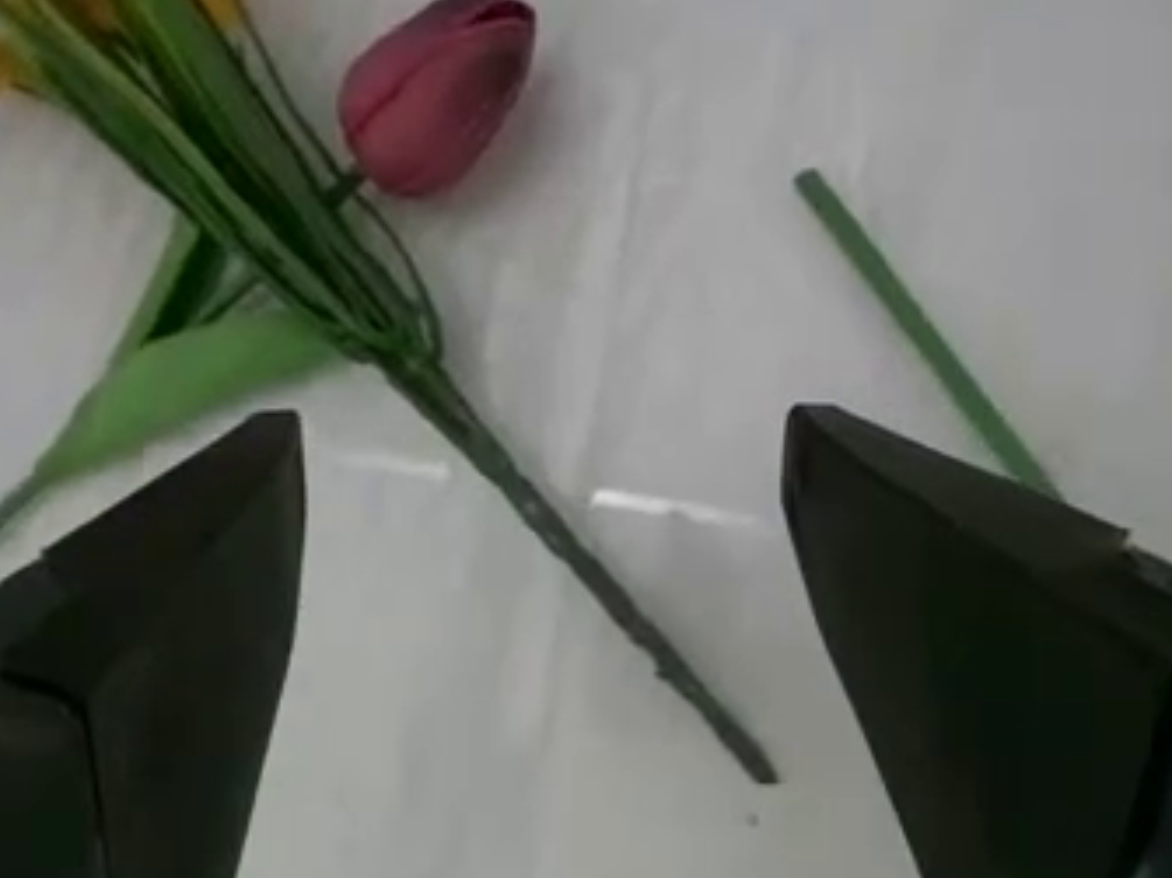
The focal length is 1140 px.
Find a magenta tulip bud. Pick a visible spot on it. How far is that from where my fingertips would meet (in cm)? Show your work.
Where the fingertips would meet: at (537, 475), depth: about 11.0 cm
Magenta tulip bud: at (435, 78), depth: about 22.6 cm
Forward = object depth - fingertip depth = 22.6 - 11.0 = 11.6 cm
Right of the fingertips: about -1.0 cm
Down from the fingertips: about -5.9 cm
Distance = sqrt(forward^2 + right^2 + down^2) = sqrt(11.6^2 + (-1.0)^2 + (-5.9)^2) = 13.1 cm
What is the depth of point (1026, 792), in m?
0.069
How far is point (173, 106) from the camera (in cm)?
25.0
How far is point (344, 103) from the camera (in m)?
0.238
